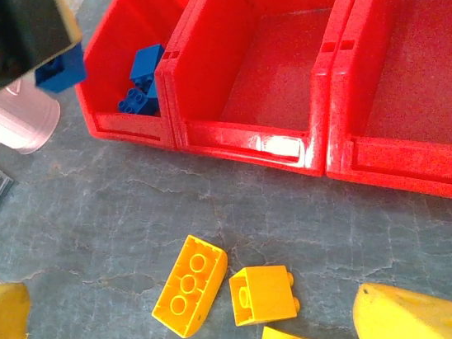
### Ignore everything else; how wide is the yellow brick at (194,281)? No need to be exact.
Maybe 4 cm.

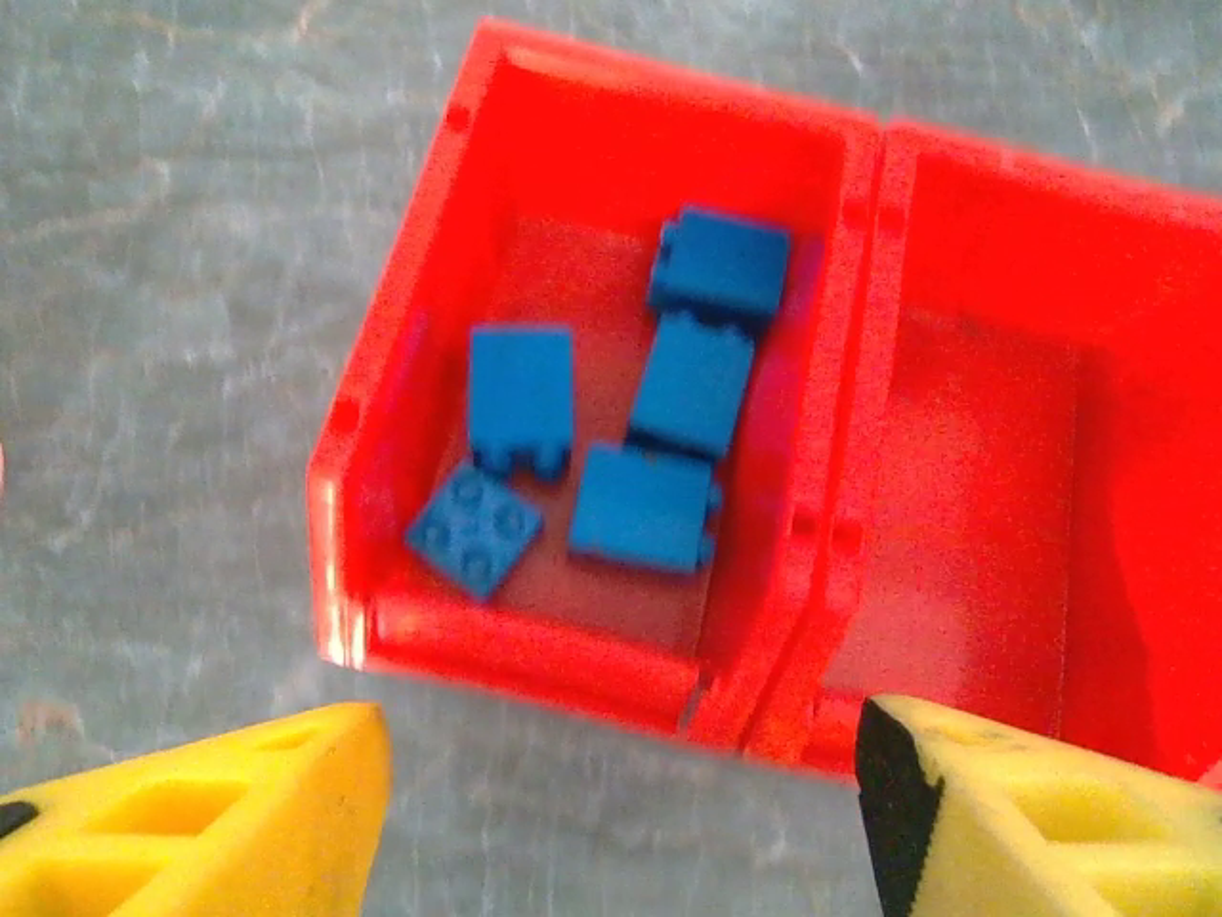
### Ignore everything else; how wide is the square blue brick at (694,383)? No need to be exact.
Maybe 3 cm.

